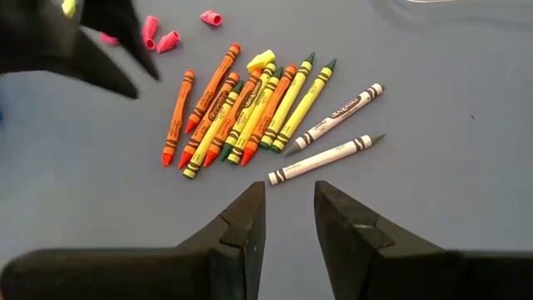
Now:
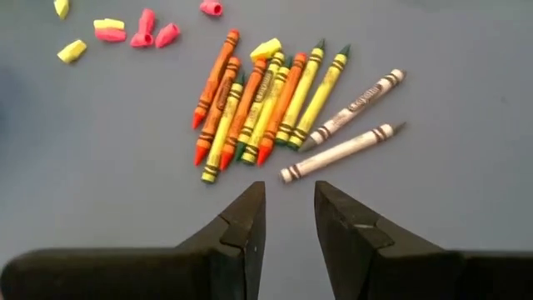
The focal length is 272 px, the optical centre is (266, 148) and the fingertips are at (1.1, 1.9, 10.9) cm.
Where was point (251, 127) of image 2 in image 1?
[238, 131]
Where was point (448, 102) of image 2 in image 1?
[422, 116]
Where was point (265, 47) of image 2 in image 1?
[260, 58]
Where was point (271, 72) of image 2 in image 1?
[261, 80]
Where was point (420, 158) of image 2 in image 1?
[395, 167]
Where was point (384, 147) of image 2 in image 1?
[363, 155]
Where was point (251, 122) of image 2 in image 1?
[239, 126]
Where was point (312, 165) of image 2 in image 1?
[297, 170]
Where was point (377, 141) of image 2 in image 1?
[357, 150]
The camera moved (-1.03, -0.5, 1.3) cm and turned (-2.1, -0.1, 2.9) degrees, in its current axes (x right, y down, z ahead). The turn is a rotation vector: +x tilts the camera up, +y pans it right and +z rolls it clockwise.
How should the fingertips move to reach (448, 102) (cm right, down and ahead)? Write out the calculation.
Same point in image 1: (422, 116)
Lens distortion: small
Without the rotation = (422, 116) rotated by (2.1, 0.1, -2.9) degrees = (421, 98)
Parallax in x = 421 − 448 = -27 px
Pixels from centre = 421 − 266 = 155 px
Depth = (focal length × move right − pixels from centre × move ahead) / parallax = (272 × (-1.03) − 155 × 1.3) / (-27) = (-280.16 − 201.5) / (-27) = -481.66 / (-27) = 17.8 cm
Right of the camera = (x − centre x) × depth / focal length = (448 − 266) × 17.8 / 272 = 11.9 cm
Down from the camera = (y − centre y) × depth / focal length = (102 − 148) × 17.8 / 272 = -3.0 cm
From the fingertips = (right, down, depth) − fingertips = (11.9, -3.0, 17.8) − (1.1, 1.9, 10.9) = (10.8, -4.9, 6.9) cm
Between the fingers? no
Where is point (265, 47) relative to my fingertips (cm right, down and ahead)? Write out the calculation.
Same point in image 1: (260, 58)
Lens distortion: small
Without the rotation = (260, 58) rotated by (2.1, 0.1, -2.9) degrees = (256, 47)
Parallax in x = 256 − 265 = -9 px, too small to triangulate
Depth ≈ 21.3 cm
Right of the camera = (x − centre x) × depth / focal length = (265 − 266) × 21.3 / 272 = -0.1 cm
Down from the camera = (y − centre y) × depth / focal length = (47 − 148) × 21.3 / 272 = -7.9 cm
From the fingertips = (right, down, depth) − fingertips = (-0.1, -7.9, 21.3) − (1.1, 1.9, 10.9) = (-1.2, -9.8, 10.4) cm
Between the fingers? no
